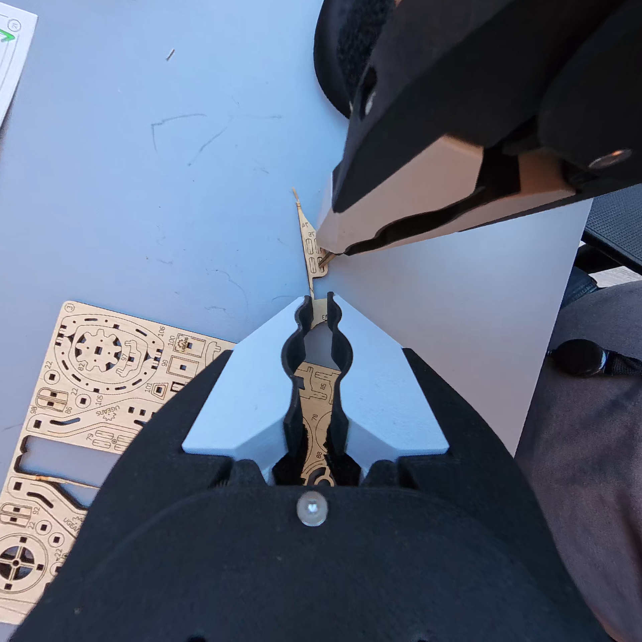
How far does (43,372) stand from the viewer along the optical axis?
0.144 metres

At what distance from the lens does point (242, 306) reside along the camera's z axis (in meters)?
0.155

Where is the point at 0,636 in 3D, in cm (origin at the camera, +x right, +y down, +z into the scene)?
(-16.9, 16.7, 14.2)

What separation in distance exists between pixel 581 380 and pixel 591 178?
0.229 meters

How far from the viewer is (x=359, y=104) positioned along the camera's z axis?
0.055m

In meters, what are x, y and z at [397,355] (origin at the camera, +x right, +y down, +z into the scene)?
(0.026, 0.012, 0.092)

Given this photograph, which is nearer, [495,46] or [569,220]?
[495,46]

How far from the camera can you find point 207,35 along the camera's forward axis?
0.154 m

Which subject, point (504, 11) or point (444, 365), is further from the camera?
point (444, 365)

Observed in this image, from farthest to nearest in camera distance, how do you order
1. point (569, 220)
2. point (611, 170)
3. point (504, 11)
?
point (569, 220) > point (611, 170) > point (504, 11)

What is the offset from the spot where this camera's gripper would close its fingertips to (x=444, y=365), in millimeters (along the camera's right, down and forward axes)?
(77, 42, 14)

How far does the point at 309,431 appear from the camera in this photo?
15.6cm

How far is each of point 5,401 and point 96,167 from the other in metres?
0.135

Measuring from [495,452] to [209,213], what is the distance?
16.6 centimetres

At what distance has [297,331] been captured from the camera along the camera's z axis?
0.340ft

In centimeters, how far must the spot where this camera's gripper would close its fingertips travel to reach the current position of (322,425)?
7.6

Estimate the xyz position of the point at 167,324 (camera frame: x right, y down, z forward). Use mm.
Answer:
(-86, 2, 152)

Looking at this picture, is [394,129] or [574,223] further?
[574,223]

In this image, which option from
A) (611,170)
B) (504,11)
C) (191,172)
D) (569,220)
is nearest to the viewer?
(504,11)

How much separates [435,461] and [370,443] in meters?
0.015

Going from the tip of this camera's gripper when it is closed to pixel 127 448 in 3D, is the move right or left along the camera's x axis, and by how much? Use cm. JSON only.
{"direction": "left", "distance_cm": 4.6}

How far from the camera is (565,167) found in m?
0.074

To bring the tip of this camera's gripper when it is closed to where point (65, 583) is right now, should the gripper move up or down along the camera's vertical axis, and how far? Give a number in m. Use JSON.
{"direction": "down", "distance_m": 0.058}

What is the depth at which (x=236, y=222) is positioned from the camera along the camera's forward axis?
0.510 feet

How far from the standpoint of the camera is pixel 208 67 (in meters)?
0.154

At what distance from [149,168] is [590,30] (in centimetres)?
18.1

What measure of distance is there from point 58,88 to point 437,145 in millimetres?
211
